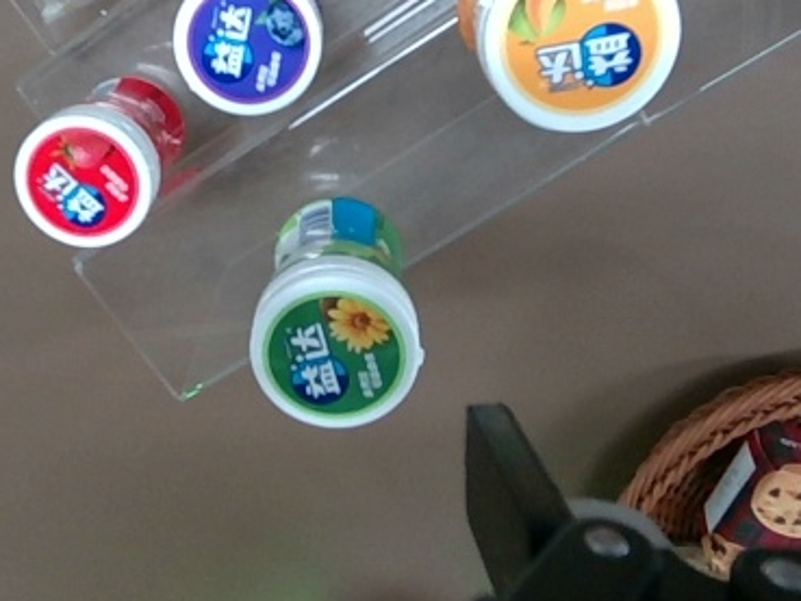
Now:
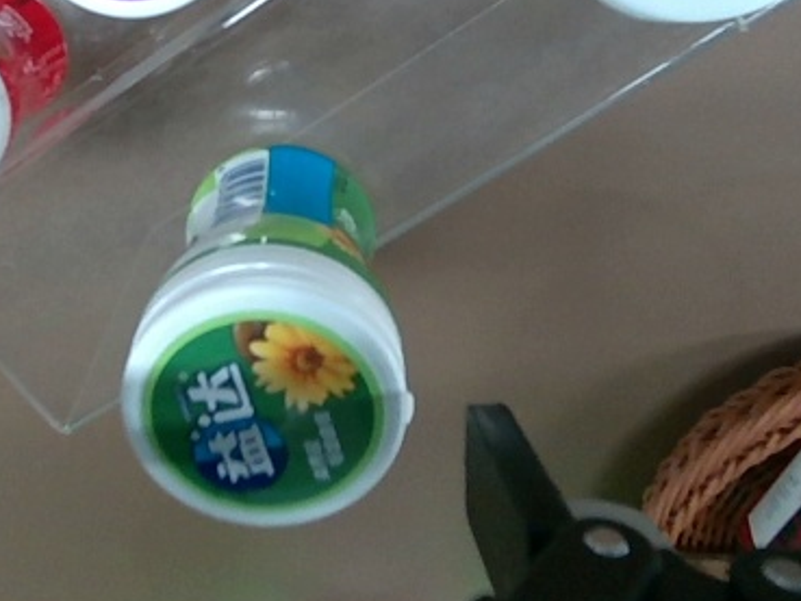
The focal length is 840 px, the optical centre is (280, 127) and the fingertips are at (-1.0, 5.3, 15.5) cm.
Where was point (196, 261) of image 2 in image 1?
[293, 265]
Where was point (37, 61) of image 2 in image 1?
[169, 136]
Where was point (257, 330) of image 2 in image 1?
[332, 302]
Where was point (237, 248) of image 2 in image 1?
[318, 257]
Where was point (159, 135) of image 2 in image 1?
[258, 189]
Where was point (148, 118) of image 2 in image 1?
[251, 177]
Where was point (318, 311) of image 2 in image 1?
[367, 291]
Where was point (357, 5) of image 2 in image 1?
[390, 105]
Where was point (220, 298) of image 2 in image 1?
[310, 283]
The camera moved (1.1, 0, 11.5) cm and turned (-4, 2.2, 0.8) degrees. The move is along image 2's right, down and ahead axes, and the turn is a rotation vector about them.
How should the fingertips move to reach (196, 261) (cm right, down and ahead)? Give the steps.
Same point in image 1: (293, 265)
Lens distortion: small
Corrected for the turn = (293, 265) rotated by (4, -2.2, -0.8) degrees = (262, 205)
Shift in x = 262 - 196 = 66 px
Pixels from centre = 262 - 280 = -18 px
Depth = (focal length * move right - pixels from centre * move ahead) / shift = (840 * 1.1 - (-18) * 11.5) / 66 = (924 - (-207)) / 66 = 1131 / 66 = 17.1 cm
Right of the camera = (x - centre x) * depth / focal length = (196 - 280) * 17.1 / 840 = -1.7 cm
Down from the camera = (y - centre y) * depth / focal length = (261 - 127) * 17.1 / 840 = 2.7 cm
Offset = (right, down, depth) - fingertips = (-1.7, 2.7, 17.1) - (-1.0, 5.3, 15.5) = (-0.7, -2.6, 1.6) cm
If I closed now, would that point be between the fingertips? no
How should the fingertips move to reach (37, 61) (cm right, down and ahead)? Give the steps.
Same point in image 1: (169, 136)
Lens distortion: small
Corrected for the turn = (169, 136) rotated by (4, -2.2, -0.8) degrees = (136, 79)
Shift in x = 136 - 37 = 99 px
Pixels from centre = 136 - 280 = -144 px
Depth = (focal length * move right - pixels from centre * move ahead) / shift = (840 * 1.1 - (-144) * 11.5) / 99 = (924 - (-1656)) / 99 = 2580 / 99 = 26.1 cm
Right of the camera = (x - centre x) * depth / focal length = (37 - 280) * 26.1 / 840 = -7.6 cm
Down from the camera = (y - centre y) * depth / focal length = (61 - 127) * 26.1 / 840 = -2.1 cm
Offset = (right, down, depth) - fingertips = (-7.6, -2.1, 26.1) - (-1.0, 5.3, 15.5) = (-6.6, -7.4, 10.6) cm
If I closed now, would that point be between the fingertips? no
